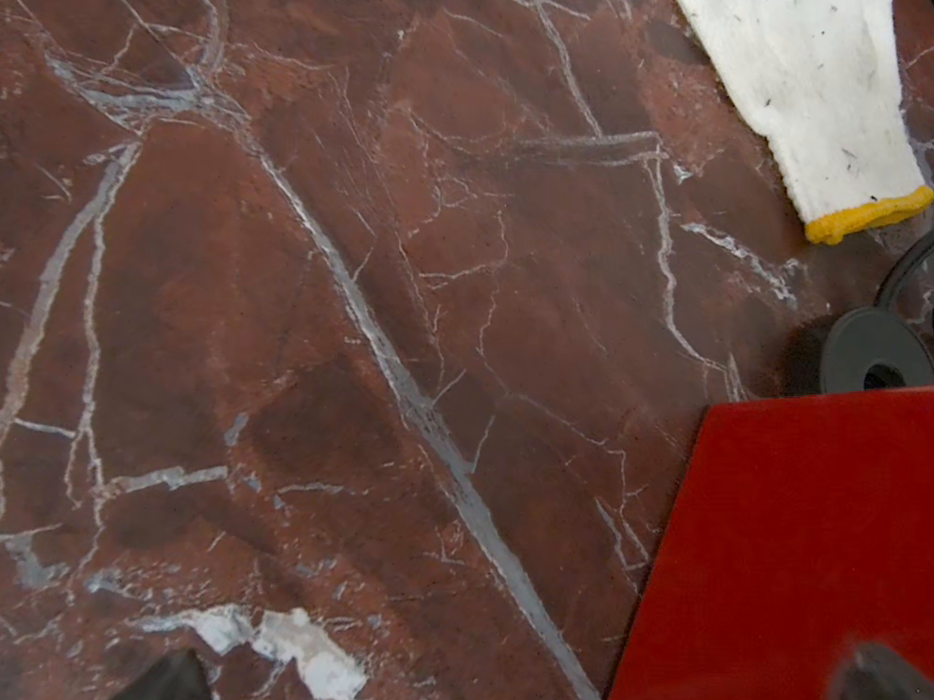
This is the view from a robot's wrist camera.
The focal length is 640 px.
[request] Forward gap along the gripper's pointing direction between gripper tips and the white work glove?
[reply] Approx. 8.9 in.
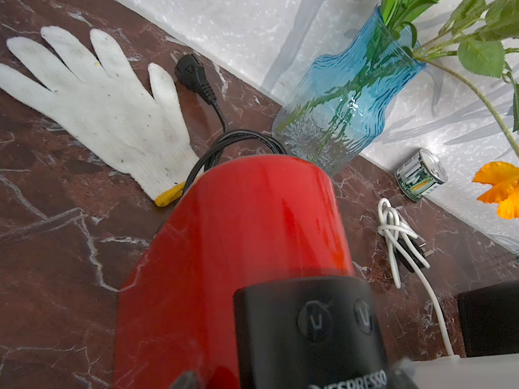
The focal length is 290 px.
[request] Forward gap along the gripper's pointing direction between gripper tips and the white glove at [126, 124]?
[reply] Approx. 9.9 in.
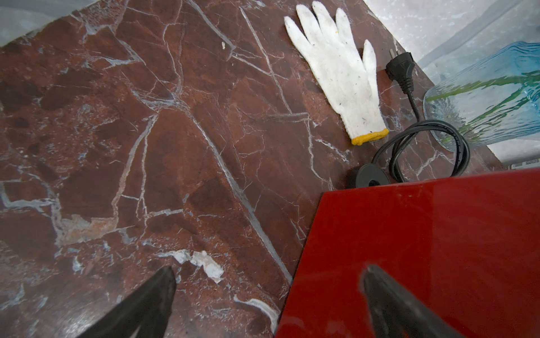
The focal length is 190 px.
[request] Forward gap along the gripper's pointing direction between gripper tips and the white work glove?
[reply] Approx. 9.1 in.
